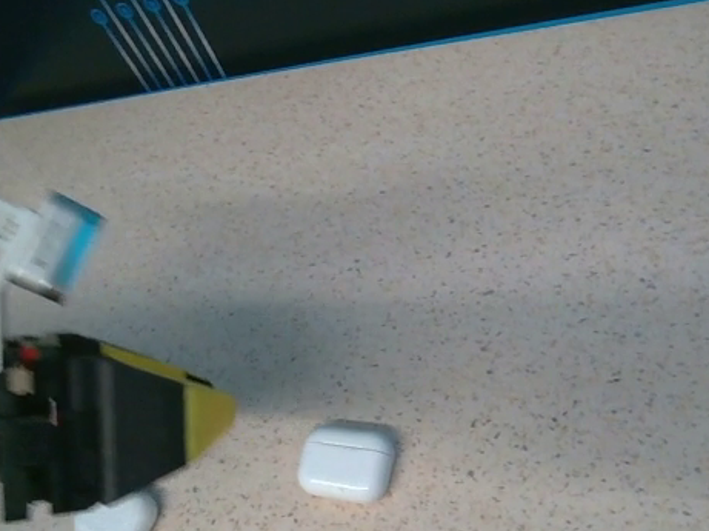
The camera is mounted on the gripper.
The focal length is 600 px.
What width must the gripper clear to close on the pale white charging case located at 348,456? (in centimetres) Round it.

approx. 6 centimetres

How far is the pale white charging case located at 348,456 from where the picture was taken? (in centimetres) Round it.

approx. 37 centimetres

